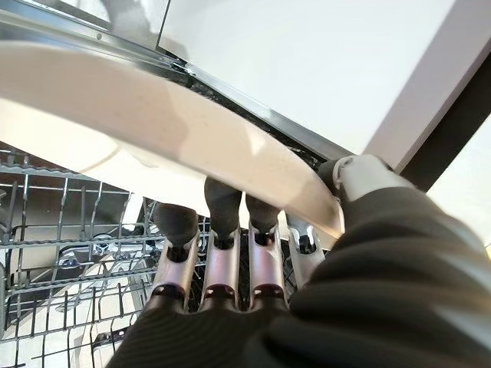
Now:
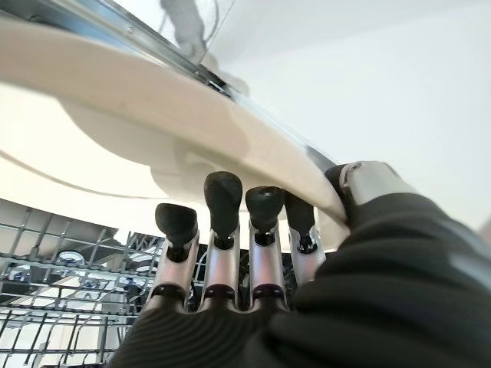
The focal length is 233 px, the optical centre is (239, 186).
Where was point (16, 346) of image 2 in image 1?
[77, 322]
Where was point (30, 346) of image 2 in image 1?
[88, 317]
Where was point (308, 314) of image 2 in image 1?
on the gripper
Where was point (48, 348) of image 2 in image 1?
[103, 315]
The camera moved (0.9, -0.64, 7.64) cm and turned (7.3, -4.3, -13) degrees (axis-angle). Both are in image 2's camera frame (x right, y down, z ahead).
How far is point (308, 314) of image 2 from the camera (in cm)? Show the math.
Match in image 1: it moves with the camera, so can't triangulate
Estimated depth: about 5.4 cm
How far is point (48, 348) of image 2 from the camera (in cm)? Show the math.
Match in image 1: (103, 315)
Lens distortion: small
With the camera's turn undone = (103, 315) rotated by (-7.3, 4.3, 13) degrees = (88, 315)
Parallax in x = 88 - 48 = 40 px
Pixels from centre = 88 - 239 = -151 px
Depth = (focal length * move right - pixels from centre * move ahead) / parallax = (233 * 0.9 - (-151) * 7.64) / 40 = (209.7 - (-1153.64)) / 40 = 1363.34 / 40 = 34.1 cm
